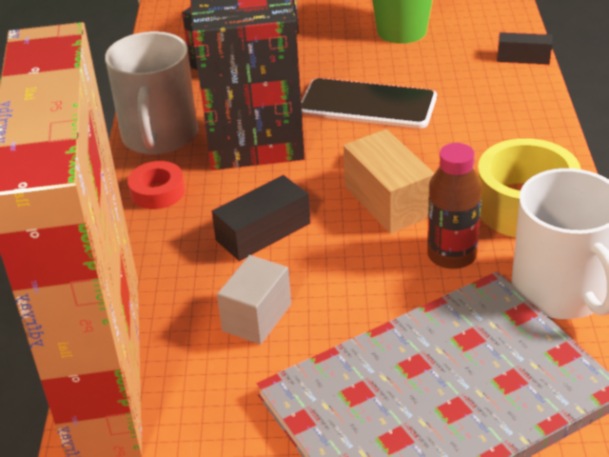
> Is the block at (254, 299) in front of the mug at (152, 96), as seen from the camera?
yep
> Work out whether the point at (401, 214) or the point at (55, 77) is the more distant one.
the point at (401, 214)
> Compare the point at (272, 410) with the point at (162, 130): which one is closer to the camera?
the point at (272, 410)
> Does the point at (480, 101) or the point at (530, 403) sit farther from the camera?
the point at (480, 101)
